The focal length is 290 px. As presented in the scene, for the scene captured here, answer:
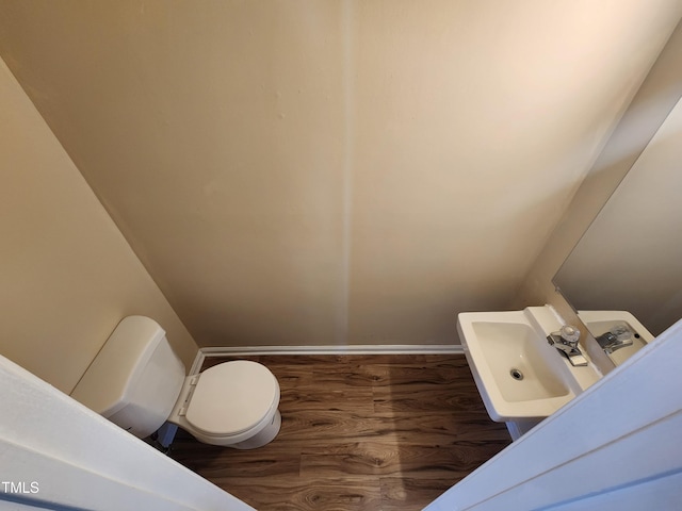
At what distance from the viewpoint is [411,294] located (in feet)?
4.91

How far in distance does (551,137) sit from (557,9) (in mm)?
351

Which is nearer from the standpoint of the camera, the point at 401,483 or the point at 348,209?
the point at 348,209

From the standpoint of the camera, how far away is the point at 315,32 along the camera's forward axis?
0.77m

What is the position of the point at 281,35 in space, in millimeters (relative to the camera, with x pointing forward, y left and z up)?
(780, 158, 589)

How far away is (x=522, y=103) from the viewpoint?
881mm

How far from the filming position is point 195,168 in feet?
3.39

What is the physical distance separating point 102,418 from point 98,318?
0.92 m

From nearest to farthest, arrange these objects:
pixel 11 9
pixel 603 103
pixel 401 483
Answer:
1. pixel 11 9
2. pixel 603 103
3. pixel 401 483

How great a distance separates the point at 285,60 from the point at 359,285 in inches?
38.6

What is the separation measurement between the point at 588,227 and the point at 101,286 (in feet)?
5.96

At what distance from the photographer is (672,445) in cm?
30

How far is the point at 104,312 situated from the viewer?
1.12 metres

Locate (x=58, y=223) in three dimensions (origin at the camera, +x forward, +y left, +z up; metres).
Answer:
(0.96, 0.93, 0.11)

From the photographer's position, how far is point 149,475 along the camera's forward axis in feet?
1.62

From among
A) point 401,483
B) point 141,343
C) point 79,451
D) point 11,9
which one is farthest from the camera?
point 401,483

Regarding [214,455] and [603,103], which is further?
[214,455]

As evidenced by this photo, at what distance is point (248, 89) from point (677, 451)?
109 cm

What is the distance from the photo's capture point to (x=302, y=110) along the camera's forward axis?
90 centimetres

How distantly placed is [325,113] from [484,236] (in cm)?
83

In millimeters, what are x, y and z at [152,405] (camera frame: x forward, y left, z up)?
(1125, 726, -578)

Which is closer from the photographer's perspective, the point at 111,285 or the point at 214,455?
the point at 111,285

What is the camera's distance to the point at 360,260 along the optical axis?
1343 millimetres
